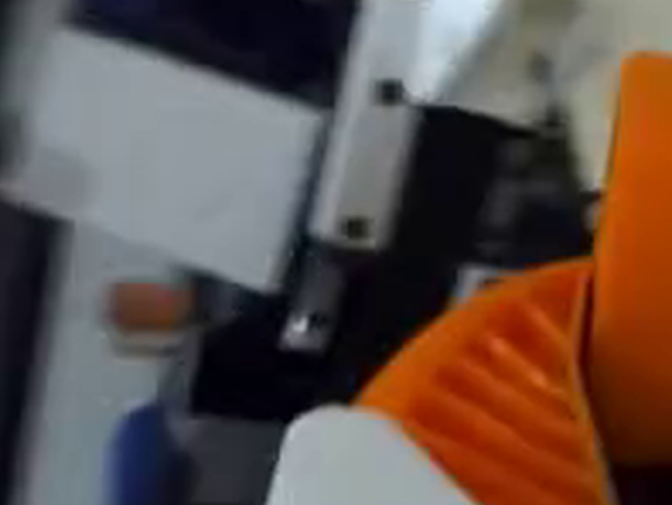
Of point <625, 377> and point <90, 196>, which sits deeper in the scene?
Point <90, 196>
How far off is point <1, 15> from whoever took this picture, in centimetres?
About 39.4 cm
Which sits further from the lens, point <172, 216> or point <639, 305>?
Point <172, 216>
Depth of point <417, 25> from the viewer, in centimetres?
About 35.4 cm
